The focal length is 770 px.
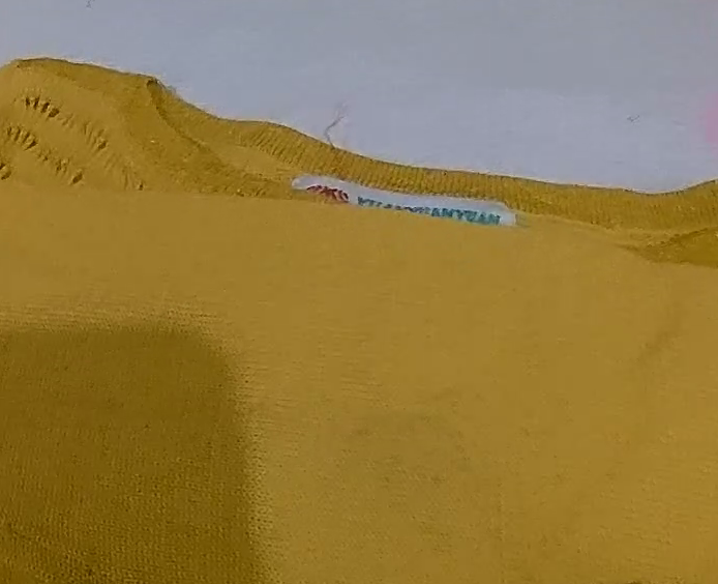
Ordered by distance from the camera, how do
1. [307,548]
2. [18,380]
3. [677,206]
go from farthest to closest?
[677,206]
[18,380]
[307,548]

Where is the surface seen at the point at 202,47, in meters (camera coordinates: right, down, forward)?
(-0.049, -0.078, 0.232)

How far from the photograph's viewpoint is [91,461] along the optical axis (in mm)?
140

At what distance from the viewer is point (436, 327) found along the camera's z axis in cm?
14.8

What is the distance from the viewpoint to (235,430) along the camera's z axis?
0.449 ft

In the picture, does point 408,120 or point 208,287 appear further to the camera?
point 408,120

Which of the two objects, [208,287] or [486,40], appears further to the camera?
[486,40]

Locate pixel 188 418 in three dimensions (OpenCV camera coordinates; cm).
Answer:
(-3.2, 2.3, 14.0)

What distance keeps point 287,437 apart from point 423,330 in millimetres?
34

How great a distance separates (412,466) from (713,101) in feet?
0.532

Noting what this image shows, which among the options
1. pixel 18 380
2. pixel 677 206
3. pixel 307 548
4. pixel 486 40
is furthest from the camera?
pixel 486 40

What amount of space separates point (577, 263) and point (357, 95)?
0.085 m

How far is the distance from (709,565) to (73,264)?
0.147m

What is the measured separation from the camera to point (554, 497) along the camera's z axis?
0.424ft

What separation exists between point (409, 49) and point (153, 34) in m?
0.082

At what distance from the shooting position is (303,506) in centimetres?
13.0

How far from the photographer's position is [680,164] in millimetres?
201

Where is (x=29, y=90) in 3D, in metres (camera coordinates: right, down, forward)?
(-0.100, -0.065, 0.217)

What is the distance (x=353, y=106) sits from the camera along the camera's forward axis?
21.2 centimetres

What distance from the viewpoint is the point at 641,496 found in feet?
0.423

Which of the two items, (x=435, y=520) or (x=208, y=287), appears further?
(x=208, y=287)

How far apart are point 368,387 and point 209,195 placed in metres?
0.068

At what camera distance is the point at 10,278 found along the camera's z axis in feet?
0.550
